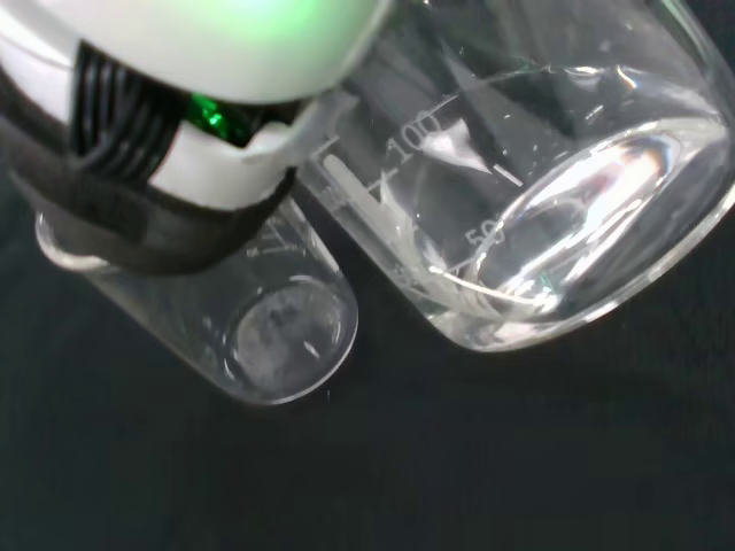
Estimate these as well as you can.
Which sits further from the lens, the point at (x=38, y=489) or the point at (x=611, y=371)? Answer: the point at (x=38, y=489)
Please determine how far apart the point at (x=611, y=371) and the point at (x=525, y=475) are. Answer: approx. 4 cm
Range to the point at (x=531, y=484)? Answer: approx. 21 cm
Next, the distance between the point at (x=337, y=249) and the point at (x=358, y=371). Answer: approx. 6 cm
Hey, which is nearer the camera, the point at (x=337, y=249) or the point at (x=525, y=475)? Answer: the point at (x=525, y=475)
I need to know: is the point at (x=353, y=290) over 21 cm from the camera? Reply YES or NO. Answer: YES
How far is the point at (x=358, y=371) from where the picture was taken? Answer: approx. 26 cm
